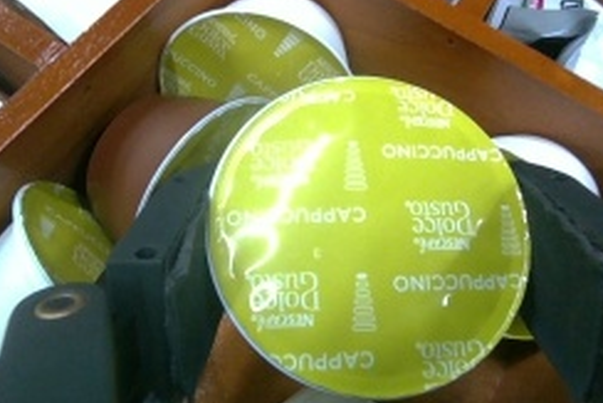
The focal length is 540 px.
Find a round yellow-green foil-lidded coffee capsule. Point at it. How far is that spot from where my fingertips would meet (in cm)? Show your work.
Where the fingertips would meet: pixel (362, 199), depth ≈ 11.2 cm
Round yellow-green foil-lidded coffee capsule: pixel (369, 231), depth ≈ 7.6 cm
Ahead = object depth - fingertip depth = 7.6 - 11.2 = -3.6 cm
Right of the fingertips ≈ -0.2 cm
Down from the fingertips ≈ 0.2 cm
Distance = √(ahead² + right² + down²) = √((-3.6)² + (-0.2)² + 0.2²) = 3.6 cm
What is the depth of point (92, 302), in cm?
6.4
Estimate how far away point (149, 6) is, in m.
0.120
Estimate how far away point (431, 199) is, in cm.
7.8
